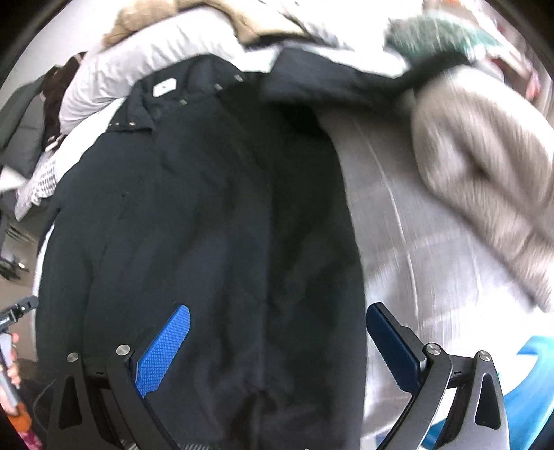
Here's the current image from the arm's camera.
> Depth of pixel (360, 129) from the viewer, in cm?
22.5 centimetres
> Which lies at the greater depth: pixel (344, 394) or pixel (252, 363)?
Pixel (252, 363)
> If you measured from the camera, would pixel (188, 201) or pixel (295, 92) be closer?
Pixel (295, 92)
